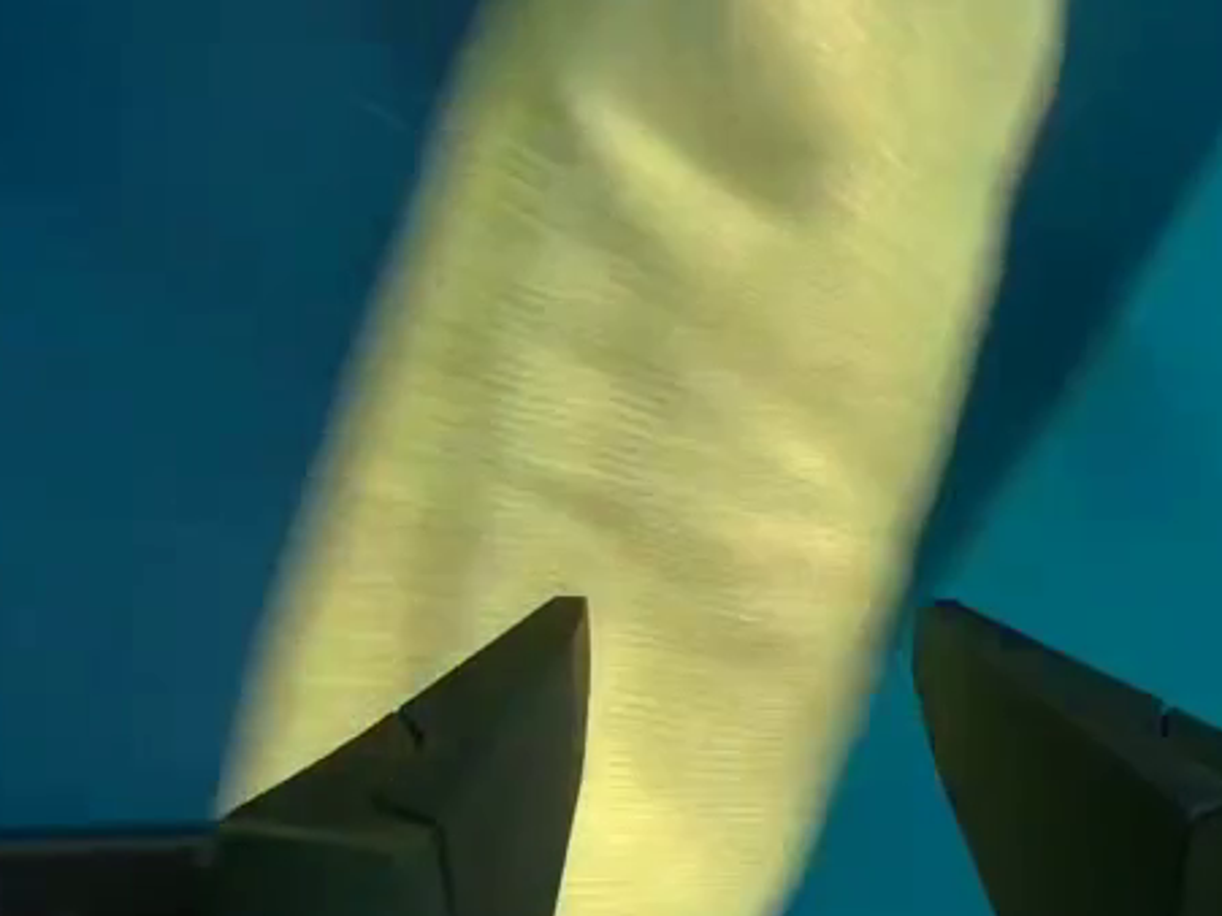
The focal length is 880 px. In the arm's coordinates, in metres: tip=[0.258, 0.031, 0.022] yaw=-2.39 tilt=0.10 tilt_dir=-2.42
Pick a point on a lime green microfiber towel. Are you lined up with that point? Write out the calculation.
Lime green microfiber towel: at (673, 432)
Where the gripper would land: (748, 550)
Offset right in the picture ≈ -0.011 m
Offset up in the picture ≈ 0.019 m
Picture right, in the arm's axes = (cos(yaw), sin(yaw)) = (cos(-2.39), sin(-2.39)) = (-0.731, -0.683)
Picture up, in the arm's axes = (-sin(yaw), cos(yaw)) = (0.683, -0.731)
Move = offset right · picture right + offset up · picture up = -0.011 · (-0.731, -0.683) + 0.019 · (0.683, -0.731) = (0.021, -0.006) m
New position = tip + move = (0.258, 0.031) + (0.021, -0.006) = (0.279, 0.025) m
Distance to move = √(0.021² + (-0.006)²) = 0.022 m
Lined up (within 0.02 m)? 0.022 ≥ 0.02, so no
